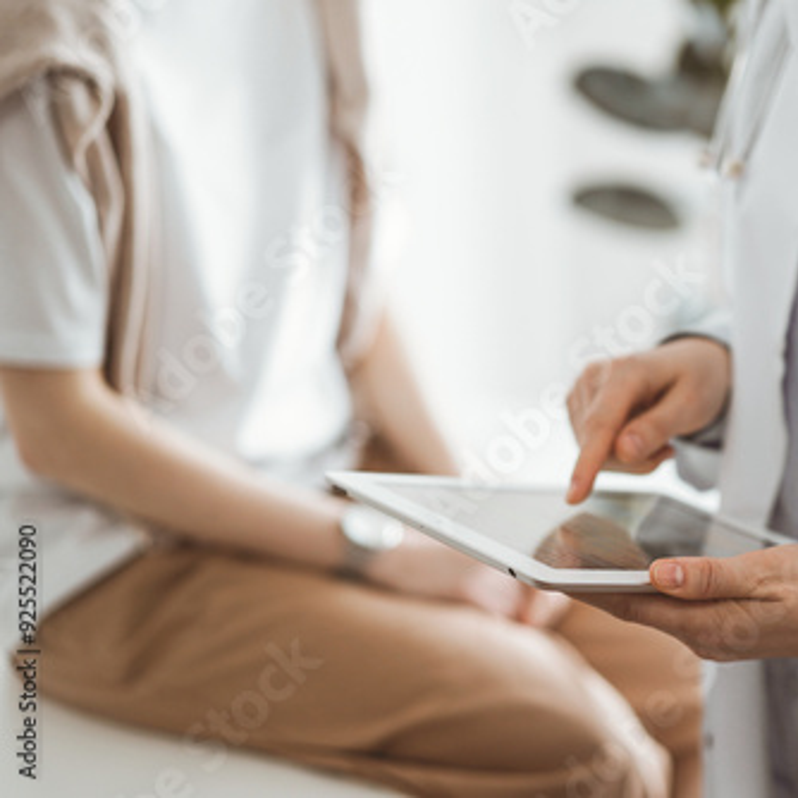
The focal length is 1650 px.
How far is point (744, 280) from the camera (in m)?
0.944
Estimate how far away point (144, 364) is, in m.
1.068
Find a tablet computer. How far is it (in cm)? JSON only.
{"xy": [557, 529], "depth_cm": 82.6}
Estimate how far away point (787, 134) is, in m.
0.934
